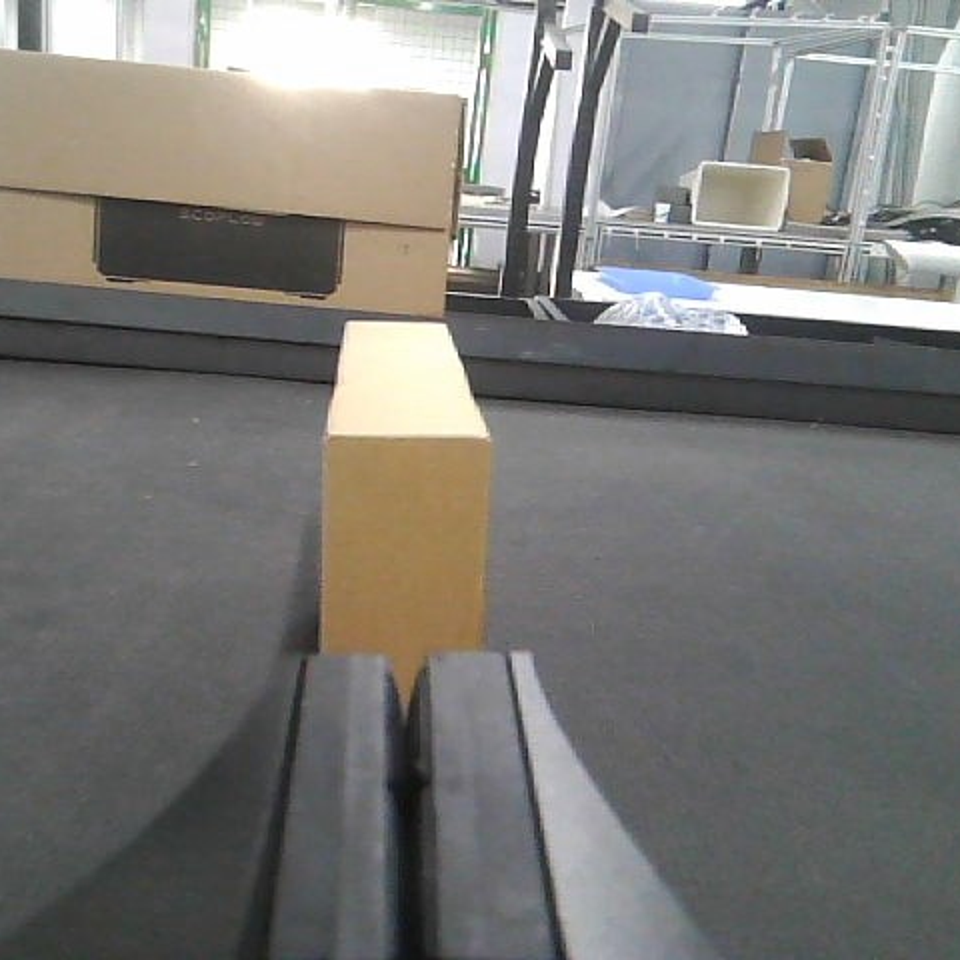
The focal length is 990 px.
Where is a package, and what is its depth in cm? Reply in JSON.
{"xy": [127, 175], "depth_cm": 98.8}
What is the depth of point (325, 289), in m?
1.020
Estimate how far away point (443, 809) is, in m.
0.091
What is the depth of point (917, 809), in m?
0.407
